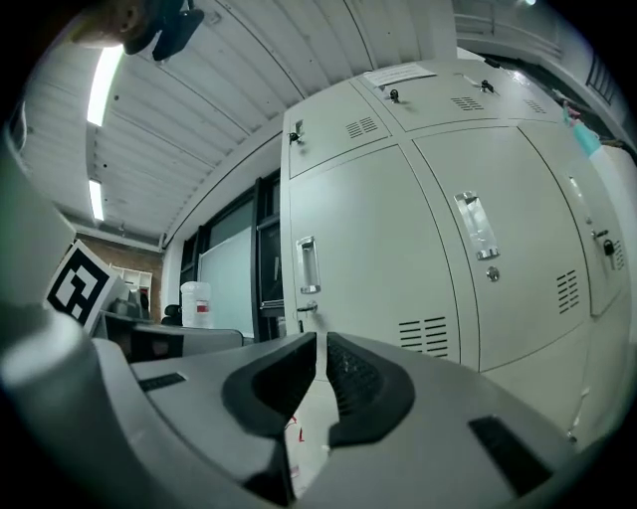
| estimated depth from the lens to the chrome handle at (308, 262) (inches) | 10.9 |
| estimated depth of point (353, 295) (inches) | 8.9 |
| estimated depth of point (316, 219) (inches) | 11.3 |
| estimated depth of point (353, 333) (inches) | 8.4 |
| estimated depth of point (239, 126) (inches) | 48.6 |
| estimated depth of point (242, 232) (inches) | 69.3 |
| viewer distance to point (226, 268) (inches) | 70.6 |
